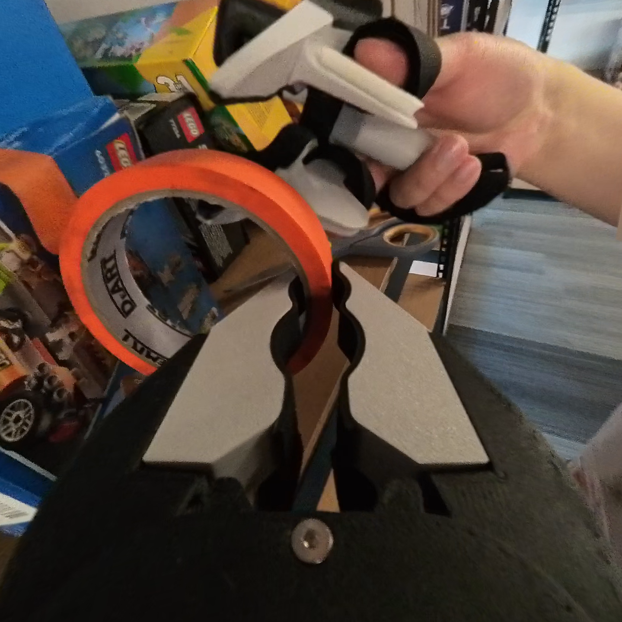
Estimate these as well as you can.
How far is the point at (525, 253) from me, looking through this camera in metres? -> 2.02 meters
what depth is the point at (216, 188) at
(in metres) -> 0.11 meters
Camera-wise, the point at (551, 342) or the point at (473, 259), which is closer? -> the point at (551, 342)
